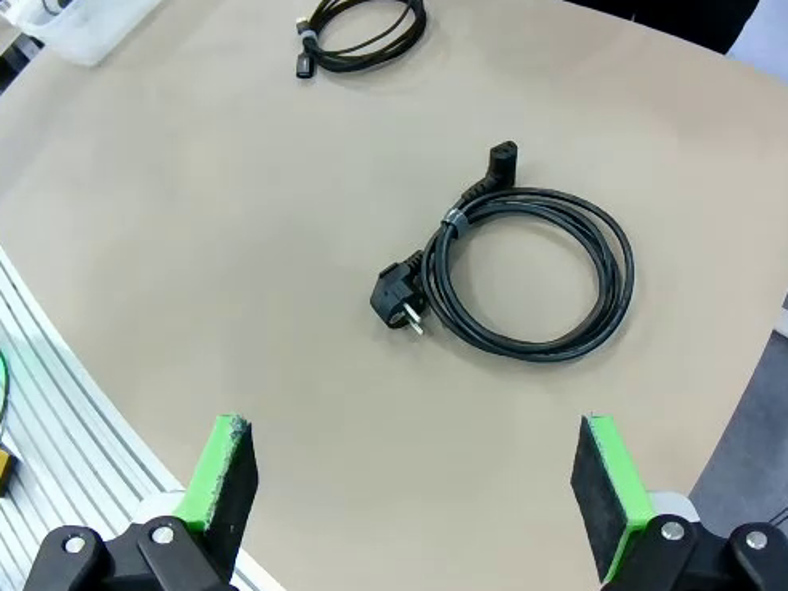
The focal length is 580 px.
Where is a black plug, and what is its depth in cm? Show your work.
Pixel: (398, 298)
Opposite edges: (372, 292), (422, 292)
Span in pixels = 422 - 372 = 50 px
Real span ≈ 3.7 cm
Depth = focal length · real span / span in pixels = 580 · 3.7 / 50 = 42.9 cm
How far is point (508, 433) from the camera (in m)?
0.388
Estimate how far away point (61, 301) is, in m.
0.574
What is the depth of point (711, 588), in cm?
8.4
